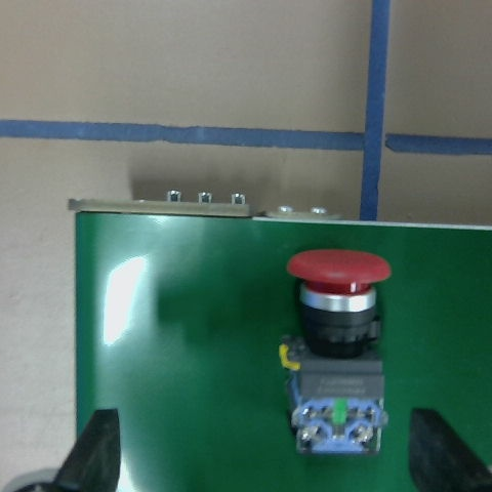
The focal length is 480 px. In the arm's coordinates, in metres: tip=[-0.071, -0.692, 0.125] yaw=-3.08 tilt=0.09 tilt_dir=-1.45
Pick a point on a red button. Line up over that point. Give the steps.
Red button: pixel (328, 271)
Going straight down, the gripper lands at: (261, 371)
Gap right in the image ~ 0.029 m
Gap up in the image ~ 0.045 m
Image right, in the arm's axes = (cos(yaw), sin(yaw)) = (cos(-3.08), sin(-3.08)) = (-0.998, -0.062)
Image up, in the arm's axes = (-sin(yaw), cos(yaw)) = (0.062, -0.998)
Move = gap right * image right + gap up * image up = 0.029 * (-0.998, -0.062) + 0.045 * (0.062, -0.998) = (-0.026, -0.047) m
Target = tip + move = (-0.071, -0.692) + (-0.026, -0.047) = (-0.097, -0.739) m
Length of the move = sqrt((-0.026)**2 + (-0.047)**2) = 0.054 m
Lined up before the move (within 0.02 m)? 0.054 >= 0.02, so no
